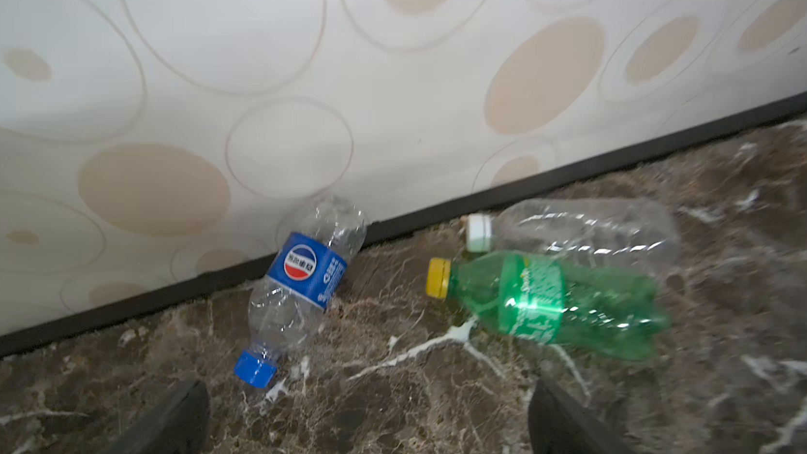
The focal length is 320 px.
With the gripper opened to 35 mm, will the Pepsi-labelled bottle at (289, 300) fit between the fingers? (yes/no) No
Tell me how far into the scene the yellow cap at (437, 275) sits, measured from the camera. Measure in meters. 0.258 m
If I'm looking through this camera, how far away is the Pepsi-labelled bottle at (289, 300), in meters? 0.255 m
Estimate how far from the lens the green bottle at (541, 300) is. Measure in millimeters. 225 mm
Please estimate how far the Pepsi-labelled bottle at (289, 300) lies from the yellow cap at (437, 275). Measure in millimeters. 118 mm
